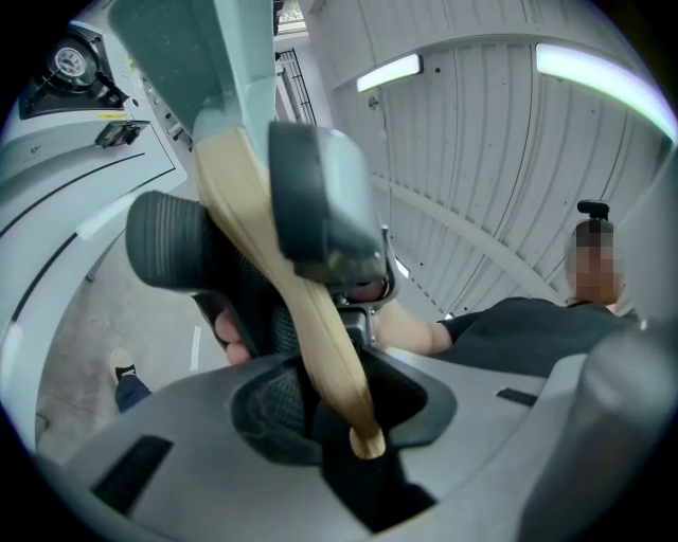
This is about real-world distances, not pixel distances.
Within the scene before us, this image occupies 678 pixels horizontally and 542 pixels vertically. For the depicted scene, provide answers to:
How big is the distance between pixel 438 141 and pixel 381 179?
147.7 cm

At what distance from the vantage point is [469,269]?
78.66 inches

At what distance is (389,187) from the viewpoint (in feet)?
9.04

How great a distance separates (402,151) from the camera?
2.00 metres

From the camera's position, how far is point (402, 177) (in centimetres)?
230.8

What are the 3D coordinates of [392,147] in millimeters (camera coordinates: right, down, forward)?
(852, -1954, 2113)

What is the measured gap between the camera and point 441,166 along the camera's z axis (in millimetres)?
1591

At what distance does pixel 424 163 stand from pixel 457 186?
0.57m

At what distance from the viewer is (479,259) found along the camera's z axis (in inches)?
69.98

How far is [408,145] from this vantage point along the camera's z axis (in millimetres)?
1829

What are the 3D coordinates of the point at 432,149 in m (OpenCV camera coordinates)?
(1.169, -1.505, 1.547)

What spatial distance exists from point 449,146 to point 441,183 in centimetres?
49.7

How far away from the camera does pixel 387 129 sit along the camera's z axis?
6.442ft
